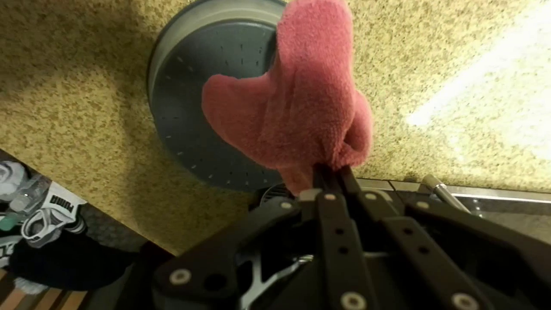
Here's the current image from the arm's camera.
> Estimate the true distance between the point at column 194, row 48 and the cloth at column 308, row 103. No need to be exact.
223 mm
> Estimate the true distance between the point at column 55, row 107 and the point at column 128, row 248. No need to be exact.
460 mm
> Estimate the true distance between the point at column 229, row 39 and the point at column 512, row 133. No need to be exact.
471 mm
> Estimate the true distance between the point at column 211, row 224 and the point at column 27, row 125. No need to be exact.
301 mm
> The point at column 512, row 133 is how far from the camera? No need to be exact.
507 mm
